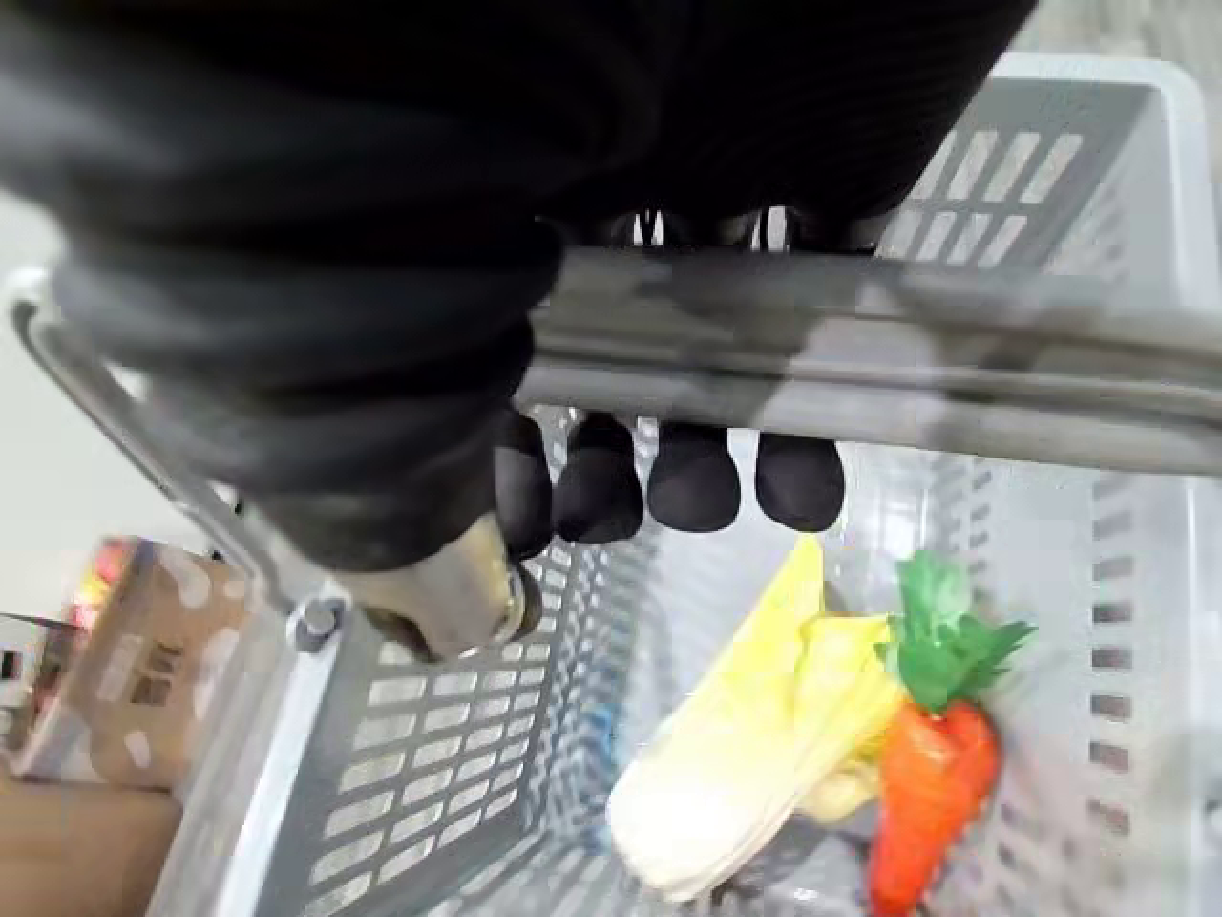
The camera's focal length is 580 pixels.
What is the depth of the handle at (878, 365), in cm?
8.4
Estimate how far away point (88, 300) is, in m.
0.044
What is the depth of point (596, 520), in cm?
11.7
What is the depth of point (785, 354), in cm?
8.6
